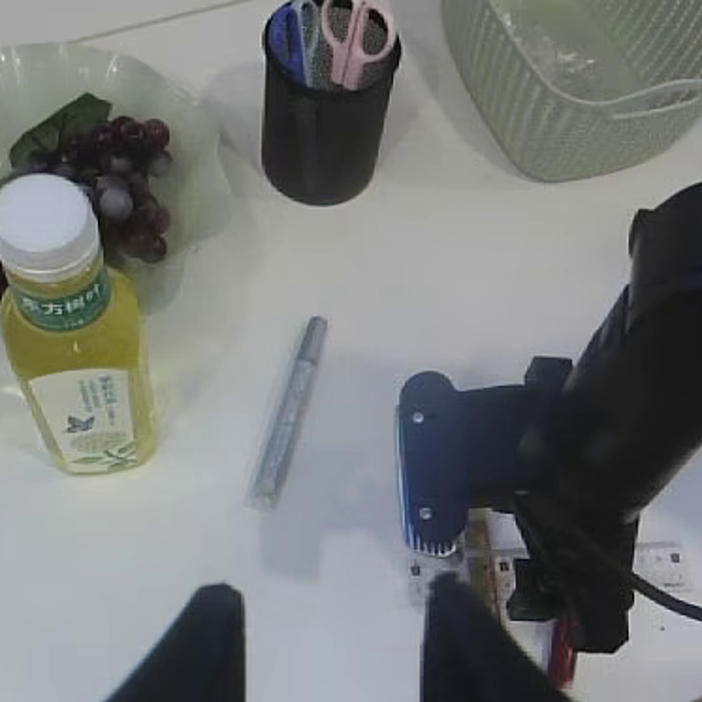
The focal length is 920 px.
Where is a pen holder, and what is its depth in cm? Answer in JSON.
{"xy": [328, 115], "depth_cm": 55.1}
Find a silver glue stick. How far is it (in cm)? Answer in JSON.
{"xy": [285, 409], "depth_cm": 54.7}
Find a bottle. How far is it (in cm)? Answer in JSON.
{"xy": [76, 343], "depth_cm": 40.7}
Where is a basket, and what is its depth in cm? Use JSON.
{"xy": [591, 79], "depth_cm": 68.0}
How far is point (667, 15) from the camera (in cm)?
66.7
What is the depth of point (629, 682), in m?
0.507
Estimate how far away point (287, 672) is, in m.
0.492
